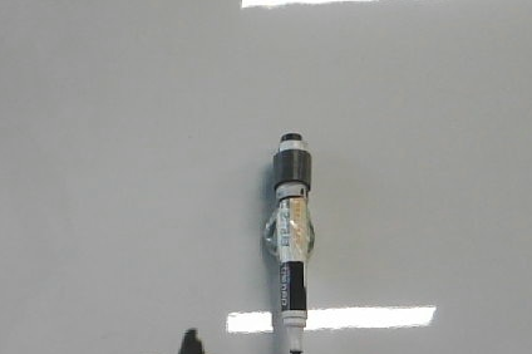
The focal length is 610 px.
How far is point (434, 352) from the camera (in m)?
0.36
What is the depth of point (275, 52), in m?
0.40
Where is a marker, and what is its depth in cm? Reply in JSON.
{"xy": [294, 160], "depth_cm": 35.6}
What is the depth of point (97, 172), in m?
0.38
